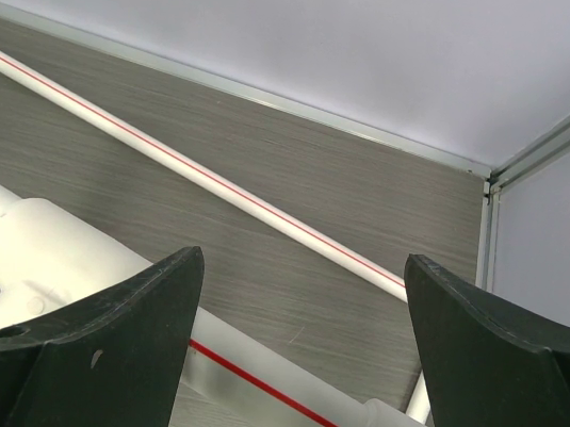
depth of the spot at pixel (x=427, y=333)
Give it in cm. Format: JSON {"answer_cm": 12.0}
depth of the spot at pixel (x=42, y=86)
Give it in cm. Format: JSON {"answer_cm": 57.5}
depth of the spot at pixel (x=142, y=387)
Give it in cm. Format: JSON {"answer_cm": 10.2}
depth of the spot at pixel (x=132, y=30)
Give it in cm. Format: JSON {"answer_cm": 62.5}
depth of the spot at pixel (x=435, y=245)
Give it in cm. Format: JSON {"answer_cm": 60.5}
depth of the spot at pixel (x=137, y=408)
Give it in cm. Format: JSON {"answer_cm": 10.0}
